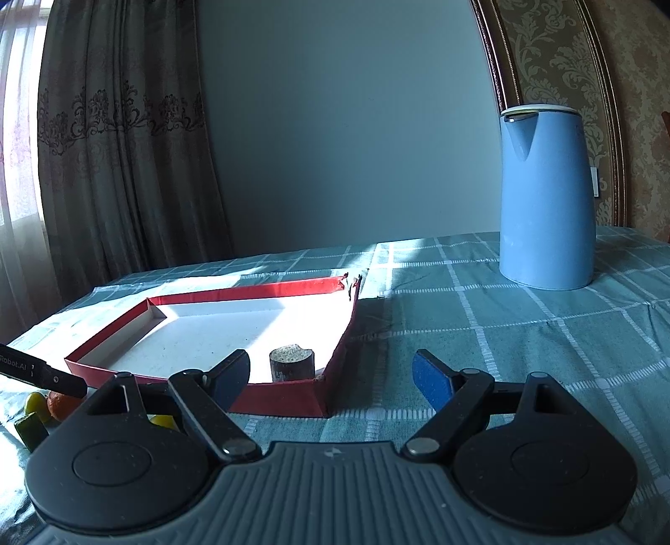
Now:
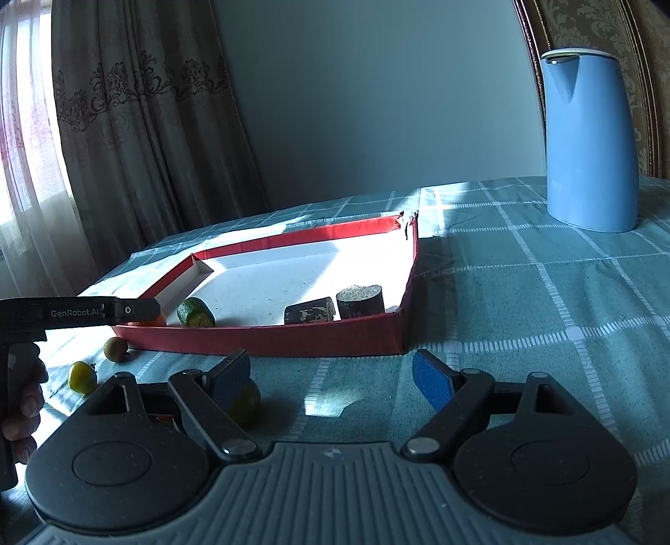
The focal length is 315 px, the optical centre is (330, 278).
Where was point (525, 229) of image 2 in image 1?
[472, 290]
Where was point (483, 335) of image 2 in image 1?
[408, 403]
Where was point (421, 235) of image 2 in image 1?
[364, 296]
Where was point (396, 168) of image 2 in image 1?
[359, 220]
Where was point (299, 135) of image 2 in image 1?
[267, 181]
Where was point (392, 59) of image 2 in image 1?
[363, 109]
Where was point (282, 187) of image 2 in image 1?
[247, 232]
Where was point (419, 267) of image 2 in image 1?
[357, 329]
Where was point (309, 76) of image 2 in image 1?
[281, 123]
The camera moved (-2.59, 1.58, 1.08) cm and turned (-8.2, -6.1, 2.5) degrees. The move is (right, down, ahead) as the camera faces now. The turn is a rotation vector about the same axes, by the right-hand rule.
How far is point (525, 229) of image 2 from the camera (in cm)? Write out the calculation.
In image 1: (472, 290)
Lens distortion: too large to triangulate
Estimated depth: about 32.7 cm
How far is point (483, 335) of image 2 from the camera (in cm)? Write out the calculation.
In image 1: (408, 403)
Lens distortion: too large to triangulate
Estimated depth: about 19.8 cm
